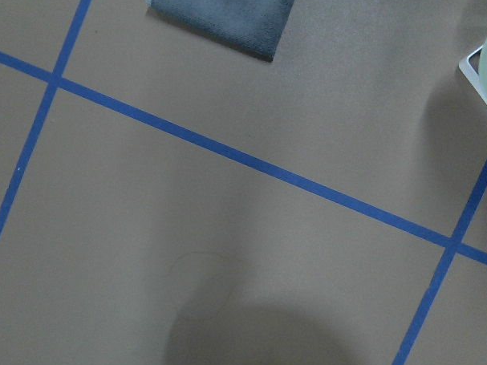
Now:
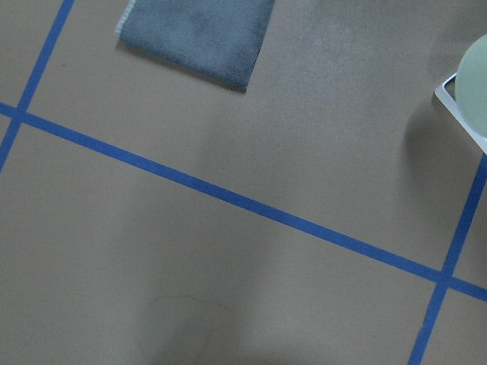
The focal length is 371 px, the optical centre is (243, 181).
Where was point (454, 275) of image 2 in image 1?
[463, 242]
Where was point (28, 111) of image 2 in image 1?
[63, 76]
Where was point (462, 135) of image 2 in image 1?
[482, 108]
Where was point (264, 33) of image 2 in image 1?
[292, 2]
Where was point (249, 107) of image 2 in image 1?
[275, 76]
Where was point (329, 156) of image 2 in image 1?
[350, 125]
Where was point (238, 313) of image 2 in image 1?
[259, 269]
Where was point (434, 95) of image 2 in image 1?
[458, 68]
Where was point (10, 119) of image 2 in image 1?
[46, 83]
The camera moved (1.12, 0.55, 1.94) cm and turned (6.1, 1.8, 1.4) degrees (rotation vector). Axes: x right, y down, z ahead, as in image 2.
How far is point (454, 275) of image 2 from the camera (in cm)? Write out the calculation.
Same point in image 1: (463, 242)
Lens distortion: small
Corrected for the turn = (463, 242) rotated by (-6.1, -1.8, -1.4) degrees = (454, 277)
Parallax in y = 277 - 275 = 2 px, too small to triangulate
Depth by eye ≈ 30.8 cm
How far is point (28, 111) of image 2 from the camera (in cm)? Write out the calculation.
Same point in image 1: (63, 76)
Lens distortion: small
Corrected for the turn = (63, 76) rotated by (-6.1, -1.8, -1.4) degrees = (51, 121)
Parallax in x = 51 - 28 = 23 px
Pixels from centre = 51 - 243 = -192 px
Depth = (focal length * move right - pixels from centre * move ahead) / parallax = (371 * 1.12 - (-192) * 1.94) / 23 = (415.52 - (-372.48)) / 23 = 788 / 23 = 34.3 cm
